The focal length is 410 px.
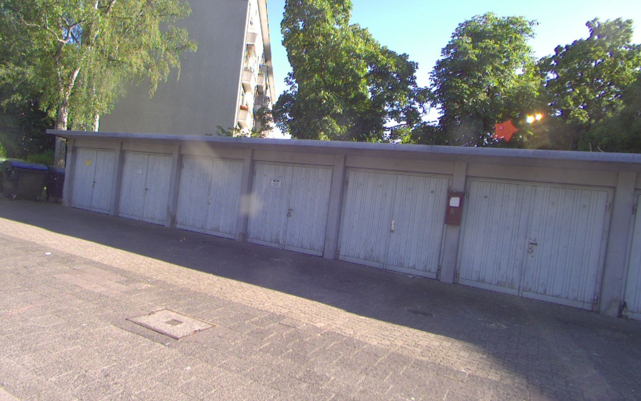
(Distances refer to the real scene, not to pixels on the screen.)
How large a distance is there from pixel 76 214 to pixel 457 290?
39.6ft

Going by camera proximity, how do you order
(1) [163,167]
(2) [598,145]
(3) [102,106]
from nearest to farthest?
(1) [163,167] < (2) [598,145] < (3) [102,106]

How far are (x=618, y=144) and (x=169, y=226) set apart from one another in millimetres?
15867

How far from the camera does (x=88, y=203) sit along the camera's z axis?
14.9 m

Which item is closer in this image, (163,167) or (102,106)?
(163,167)

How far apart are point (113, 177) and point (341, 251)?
9.10 meters

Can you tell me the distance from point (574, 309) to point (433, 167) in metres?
3.74

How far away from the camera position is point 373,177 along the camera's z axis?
32.7 ft

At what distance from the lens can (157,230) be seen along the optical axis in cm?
1202

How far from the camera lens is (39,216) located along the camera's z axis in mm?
11812

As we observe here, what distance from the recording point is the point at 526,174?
847 cm

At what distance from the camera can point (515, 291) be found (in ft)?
27.9

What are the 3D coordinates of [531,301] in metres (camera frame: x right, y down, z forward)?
(4.12, 1.90, 8.23)

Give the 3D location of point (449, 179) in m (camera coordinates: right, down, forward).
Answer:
(2.83, -0.45, 9.22)

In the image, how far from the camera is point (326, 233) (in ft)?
34.4

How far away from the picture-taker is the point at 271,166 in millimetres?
11321

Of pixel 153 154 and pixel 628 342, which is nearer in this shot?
pixel 628 342

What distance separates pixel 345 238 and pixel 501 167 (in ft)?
12.5

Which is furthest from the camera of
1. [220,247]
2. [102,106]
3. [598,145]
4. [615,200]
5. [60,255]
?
[102,106]

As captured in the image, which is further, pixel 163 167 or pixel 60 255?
pixel 163 167

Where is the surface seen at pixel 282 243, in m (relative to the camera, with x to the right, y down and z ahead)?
(-1.05, 1.13, 11.04)

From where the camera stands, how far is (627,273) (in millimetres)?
7791

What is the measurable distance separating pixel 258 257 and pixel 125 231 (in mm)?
4220
